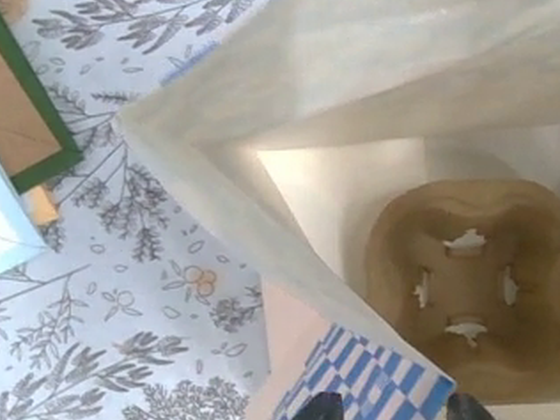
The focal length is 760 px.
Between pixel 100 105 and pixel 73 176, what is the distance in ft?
0.127

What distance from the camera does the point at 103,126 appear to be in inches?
16.47

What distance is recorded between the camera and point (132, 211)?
0.414m

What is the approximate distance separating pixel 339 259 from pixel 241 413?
0.096m

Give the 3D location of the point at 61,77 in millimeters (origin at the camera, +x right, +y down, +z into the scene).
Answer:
(-108, -66, 422)

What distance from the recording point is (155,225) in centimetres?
41.3

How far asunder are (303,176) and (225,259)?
0.060 meters

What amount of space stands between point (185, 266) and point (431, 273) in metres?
0.128

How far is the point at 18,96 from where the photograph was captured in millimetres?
408

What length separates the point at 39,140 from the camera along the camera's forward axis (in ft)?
1.343

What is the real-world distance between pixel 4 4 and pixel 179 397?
0.717ft

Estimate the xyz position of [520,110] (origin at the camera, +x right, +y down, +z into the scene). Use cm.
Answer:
(11.5, -4.7, 35.7)

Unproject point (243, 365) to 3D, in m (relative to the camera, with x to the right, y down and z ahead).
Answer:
(-0.018, 0.083, 0.404)

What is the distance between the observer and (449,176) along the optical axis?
402 millimetres

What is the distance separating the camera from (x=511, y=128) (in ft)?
1.299

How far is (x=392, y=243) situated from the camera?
0.371 meters

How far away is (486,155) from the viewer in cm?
40.1
